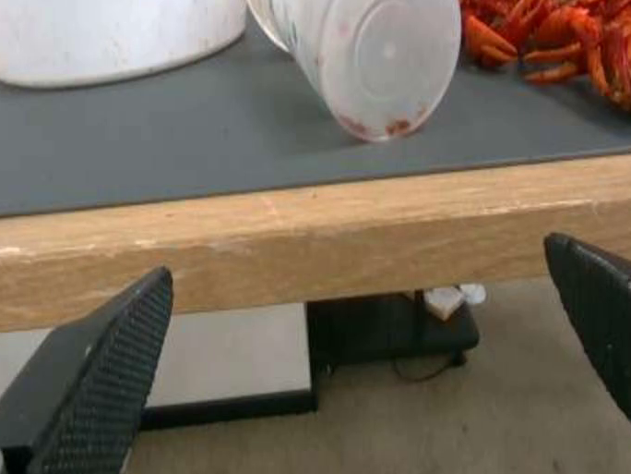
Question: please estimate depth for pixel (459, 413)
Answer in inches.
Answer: 42.2 inches

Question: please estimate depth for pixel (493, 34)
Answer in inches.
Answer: 9.0 inches

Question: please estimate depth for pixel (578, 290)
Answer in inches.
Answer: 4.0 inches

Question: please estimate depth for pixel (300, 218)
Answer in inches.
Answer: 5.7 inches

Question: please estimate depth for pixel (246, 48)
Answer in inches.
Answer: 12.6 inches

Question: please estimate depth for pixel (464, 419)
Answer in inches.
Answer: 41.7 inches

